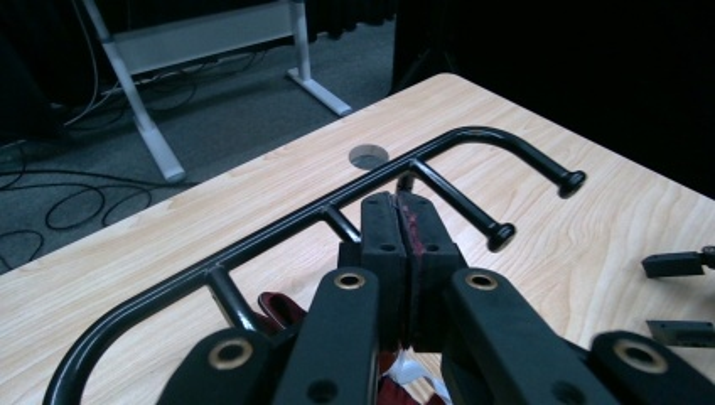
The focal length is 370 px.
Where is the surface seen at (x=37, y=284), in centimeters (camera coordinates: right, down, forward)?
(-28.4, 7.2, 32.2)

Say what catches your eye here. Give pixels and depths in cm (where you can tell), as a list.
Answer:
- round grey grommet (368, 156): 44.8 cm
- thin dark red strip (282, 309)

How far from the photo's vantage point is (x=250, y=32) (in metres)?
1.482

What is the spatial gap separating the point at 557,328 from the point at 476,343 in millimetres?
293

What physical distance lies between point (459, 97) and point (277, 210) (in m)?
0.327

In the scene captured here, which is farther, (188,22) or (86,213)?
(188,22)

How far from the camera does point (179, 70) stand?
5.879ft

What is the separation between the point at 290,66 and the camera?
1874mm

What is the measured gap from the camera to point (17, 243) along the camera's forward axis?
112.6cm

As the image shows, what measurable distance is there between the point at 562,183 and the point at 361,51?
6.693 ft

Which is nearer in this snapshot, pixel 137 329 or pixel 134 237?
pixel 137 329

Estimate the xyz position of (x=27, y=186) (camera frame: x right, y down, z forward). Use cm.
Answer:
(-117.1, -5.9, 128.8)

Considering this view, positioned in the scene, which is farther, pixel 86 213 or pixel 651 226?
pixel 86 213

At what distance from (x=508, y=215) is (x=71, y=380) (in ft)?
1.250

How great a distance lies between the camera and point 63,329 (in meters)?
0.295

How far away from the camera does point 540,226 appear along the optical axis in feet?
1.234

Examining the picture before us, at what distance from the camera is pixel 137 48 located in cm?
128.8

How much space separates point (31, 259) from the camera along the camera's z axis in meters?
1.092
